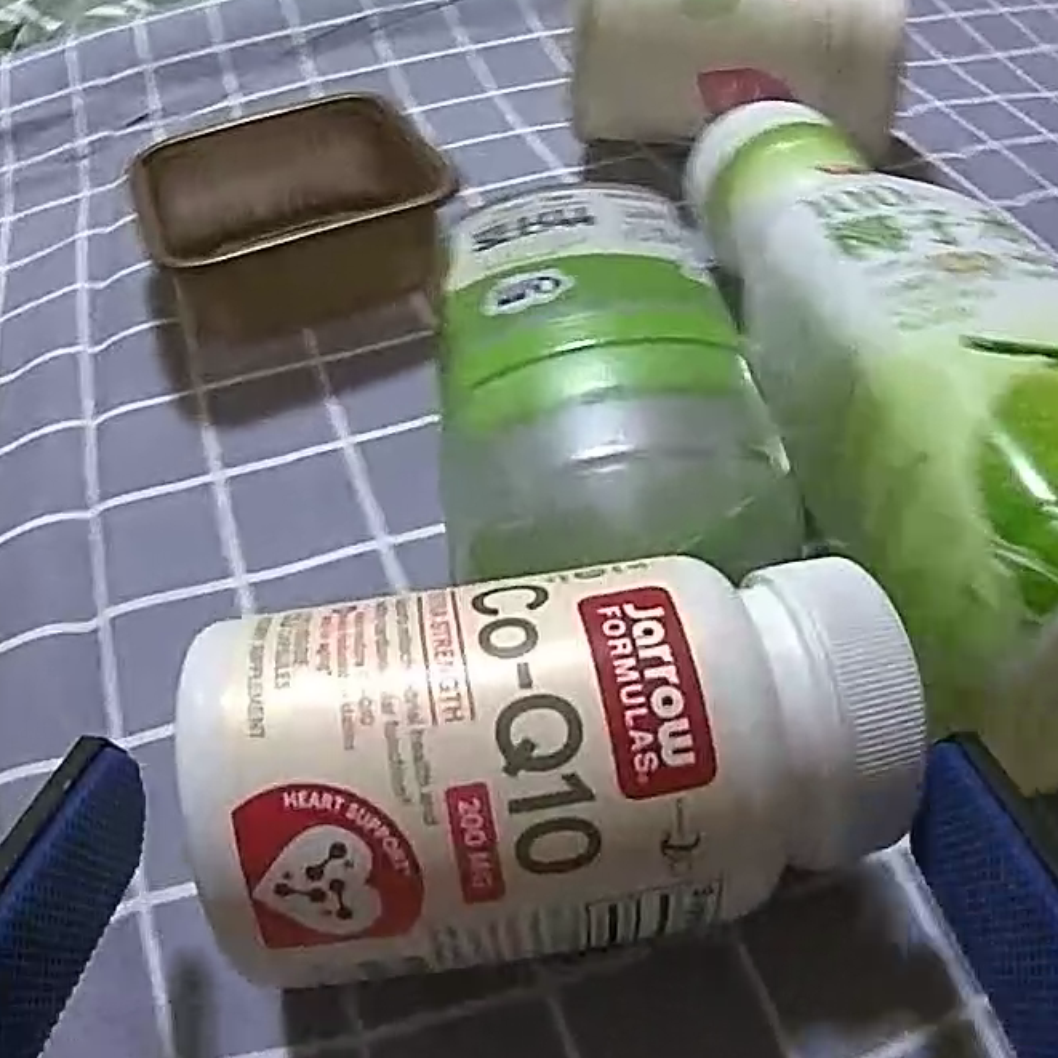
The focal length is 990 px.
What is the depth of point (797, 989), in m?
0.117
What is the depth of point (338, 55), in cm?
30.7
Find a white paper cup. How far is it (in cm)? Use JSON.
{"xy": [661, 20], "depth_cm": 22.2}
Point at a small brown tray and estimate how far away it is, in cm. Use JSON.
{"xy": [367, 180], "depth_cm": 24.8}
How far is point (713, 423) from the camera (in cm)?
12.7
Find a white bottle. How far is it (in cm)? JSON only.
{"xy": [545, 764], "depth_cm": 9.6}
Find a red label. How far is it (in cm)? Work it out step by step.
Location: (634, 628)
Endpoints: (627, 589), (673, 794)
Size in pixels = √((673 − 627)² + (794 − 589)²) = 210 px
Real size ≈ 2.3 cm
Distance = focal length × real size ÷ size in pixels = 990 × 2.3 ÷ 210 = 10.8 cm
